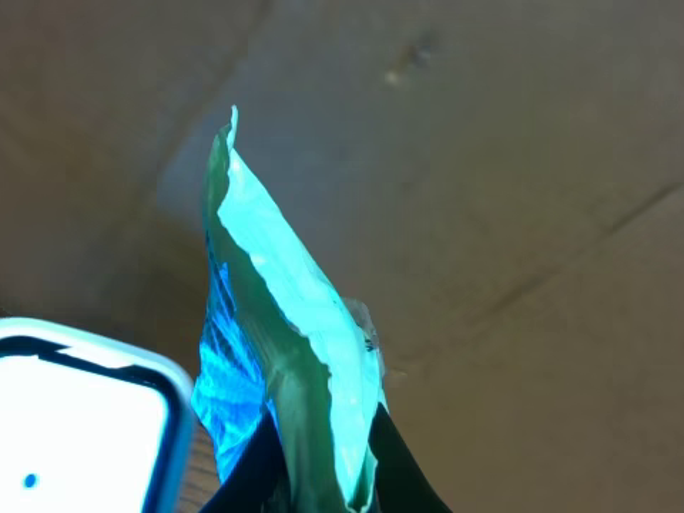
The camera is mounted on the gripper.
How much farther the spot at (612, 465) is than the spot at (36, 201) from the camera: 5 cm.
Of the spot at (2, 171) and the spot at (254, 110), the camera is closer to the spot at (254, 110).
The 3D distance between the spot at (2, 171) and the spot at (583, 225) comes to 24 cm.
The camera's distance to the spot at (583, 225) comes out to 17 cm.
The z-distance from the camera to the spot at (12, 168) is 19 cm.
